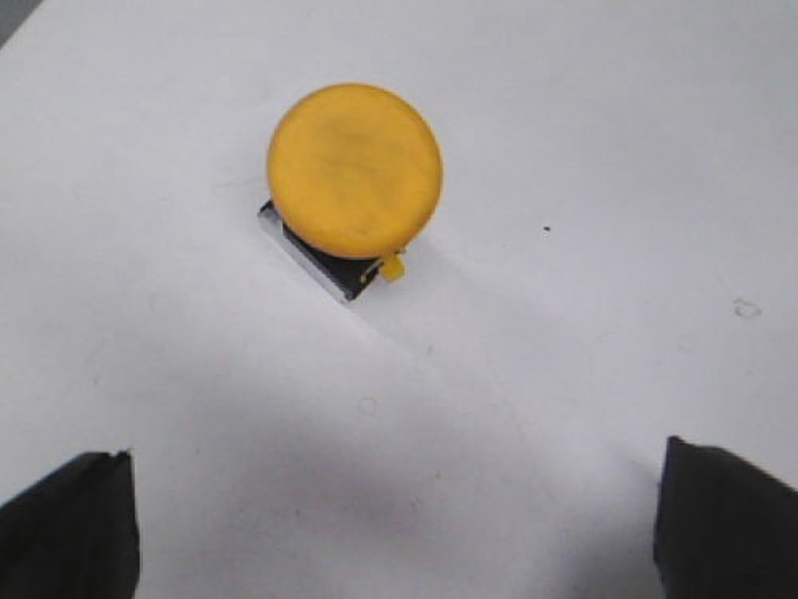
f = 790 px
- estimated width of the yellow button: 37 mm
